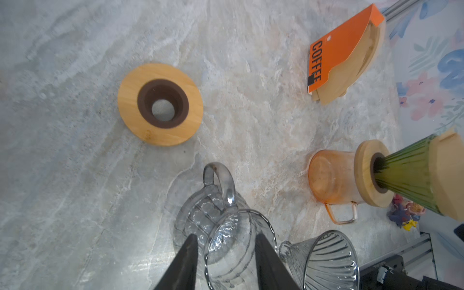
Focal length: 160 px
Prompt: Which way should the orange label @ column 346, row 52 slide to get closer to the centre of the photo, right or left? Answer in JSON.
Response: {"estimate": "left"}

Prompt: Cropping slivers off the image's lower edge, which object is lost sooner, the orange label @ column 346, row 52 or the orange carafe @ column 329, row 179? Answer in JSON.
Response: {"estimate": "the orange carafe"}

Prompt: If a scanner moves across this frame right to left, which of the orange carafe @ column 329, row 179 or the green dripper @ column 406, row 175 gets scanned earlier? Answer in JSON.
Response: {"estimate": "the green dripper"}

Prompt: Would a left-to-right scan of this photo reach the green dripper @ column 406, row 175 before the orange carafe @ column 329, row 179? Answer in JSON.
Response: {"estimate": "no"}

